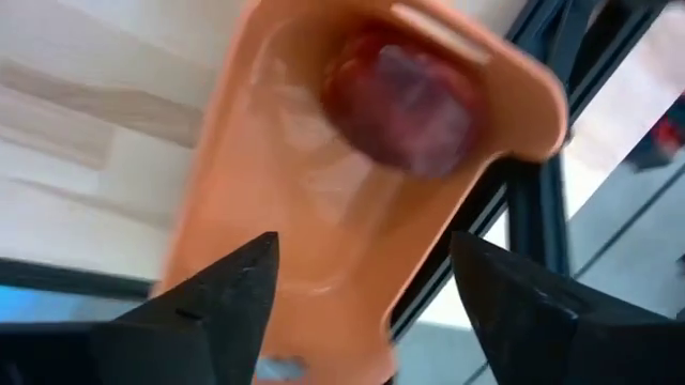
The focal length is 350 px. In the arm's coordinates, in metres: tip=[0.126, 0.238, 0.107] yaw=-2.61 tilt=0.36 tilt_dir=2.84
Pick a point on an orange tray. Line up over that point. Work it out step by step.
Orange tray: at (310, 193)
Going straight down, the gripper lands at: (311, 112)
Gap right in the image ≈ -0.003 m
Gap up in the image ≈ -0.053 m
Image right, in the arm's axes = (cos(yaw), sin(yaw)) = (cos(-2.61), sin(-2.61)) = (-0.862, -0.507)
Image up, in the arm's axes = (-sin(yaw), cos(yaw)) = (0.507, -0.862)
Move = gap right × image right + gap up × image up = -0.003 × (-0.862, -0.507) + (-0.053) × (0.507, -0.862) = (-0.024, 0.047) m
Target = tip + move = (0.126, 0.238) + (-0.024, 0.047) = (0.102, 0.285) m
Distance to move = √((-0.024)² + 0.047²) = 0.053 m
Lined up to begin with (within 0.02 m)? 0.053 ≥ 0.02, so no
